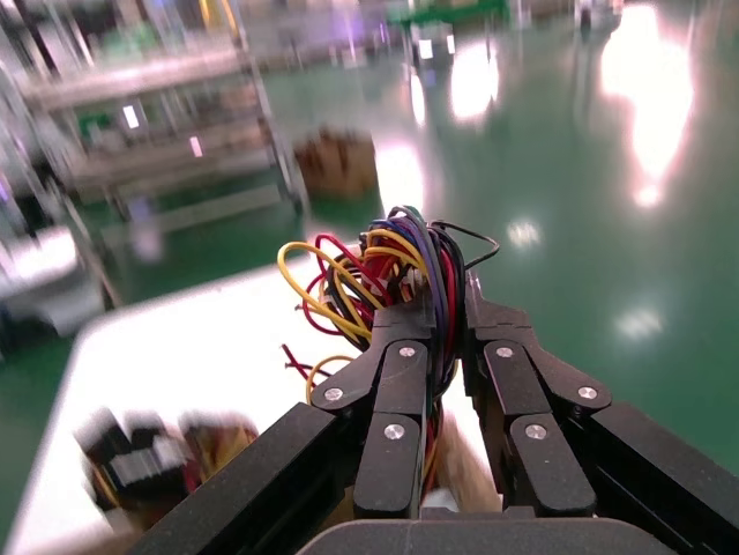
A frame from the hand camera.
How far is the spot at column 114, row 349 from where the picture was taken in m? 0.87 m
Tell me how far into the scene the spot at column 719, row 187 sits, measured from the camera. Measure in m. 2.38 m
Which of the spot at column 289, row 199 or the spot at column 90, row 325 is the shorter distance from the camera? The spot at column 90, row 325
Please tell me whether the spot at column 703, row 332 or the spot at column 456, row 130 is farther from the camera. The spot at column 456, row 130
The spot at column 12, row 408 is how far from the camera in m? 1.94 m
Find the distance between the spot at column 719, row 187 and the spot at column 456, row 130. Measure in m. 1.85 m
